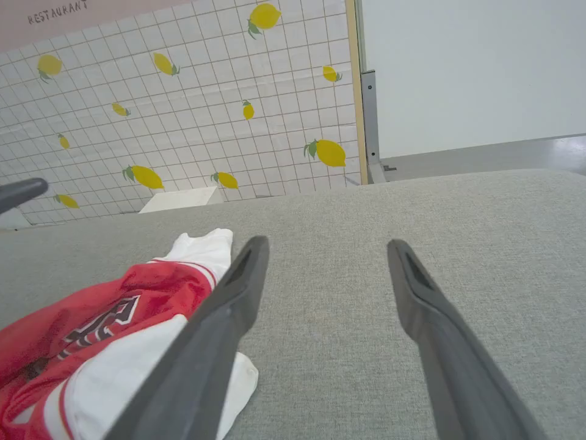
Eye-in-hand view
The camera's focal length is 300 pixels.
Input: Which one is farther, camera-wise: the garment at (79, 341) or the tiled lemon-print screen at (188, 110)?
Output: the tiled lemon-print screen
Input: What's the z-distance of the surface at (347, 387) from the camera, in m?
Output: 0.187 m
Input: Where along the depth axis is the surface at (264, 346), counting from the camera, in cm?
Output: 22.2 cm
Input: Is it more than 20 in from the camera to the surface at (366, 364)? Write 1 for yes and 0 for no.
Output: 0
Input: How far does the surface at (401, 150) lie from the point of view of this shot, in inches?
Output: 40.9 in
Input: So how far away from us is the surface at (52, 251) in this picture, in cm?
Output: 41.2 cm
